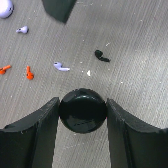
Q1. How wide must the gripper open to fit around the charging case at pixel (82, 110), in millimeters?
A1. 47 millimeters.

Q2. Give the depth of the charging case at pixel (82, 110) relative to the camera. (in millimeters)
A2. 131 millimeters.

